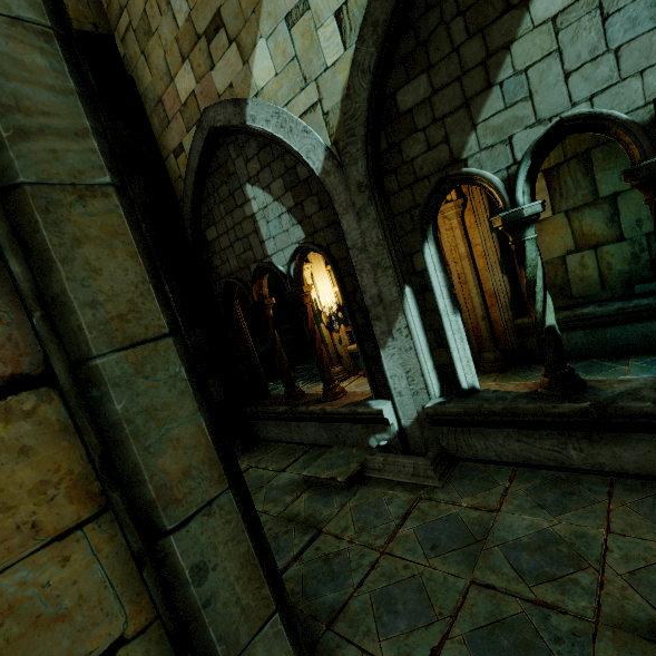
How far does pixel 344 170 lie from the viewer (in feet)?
14.0

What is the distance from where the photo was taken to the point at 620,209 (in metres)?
5.72

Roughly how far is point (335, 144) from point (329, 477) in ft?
13.6

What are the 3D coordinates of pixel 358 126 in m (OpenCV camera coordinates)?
(0.33, -2.22, 4.01)

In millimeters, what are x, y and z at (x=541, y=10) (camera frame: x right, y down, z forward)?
(1684, -2497, 2916)

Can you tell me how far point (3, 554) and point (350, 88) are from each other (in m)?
4.63

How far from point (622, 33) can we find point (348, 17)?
249cm

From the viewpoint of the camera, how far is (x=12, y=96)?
1643 mm

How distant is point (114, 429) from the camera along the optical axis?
5.69ft

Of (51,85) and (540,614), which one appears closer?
(51,85)

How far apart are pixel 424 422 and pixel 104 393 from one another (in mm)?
3799

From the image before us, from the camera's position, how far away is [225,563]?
199 cm

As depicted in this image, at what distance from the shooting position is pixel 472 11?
10.5 ft

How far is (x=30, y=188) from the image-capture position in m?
1.63

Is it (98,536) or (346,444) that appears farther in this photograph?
(346,444)

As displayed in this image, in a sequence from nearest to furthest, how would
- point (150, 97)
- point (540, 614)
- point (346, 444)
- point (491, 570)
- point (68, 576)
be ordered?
point (68, 576), point (540, 614), point (491, 570), point (346, 444), point (150, 97)

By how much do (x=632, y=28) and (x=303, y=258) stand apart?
382cm

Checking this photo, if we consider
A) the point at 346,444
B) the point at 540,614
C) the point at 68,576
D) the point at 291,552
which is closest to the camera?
the point at 68,576

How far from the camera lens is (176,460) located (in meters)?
1.89

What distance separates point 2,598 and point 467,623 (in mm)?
2691

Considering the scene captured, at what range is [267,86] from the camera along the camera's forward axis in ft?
15.4

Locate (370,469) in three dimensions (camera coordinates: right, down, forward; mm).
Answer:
(542, 1831, 4550)
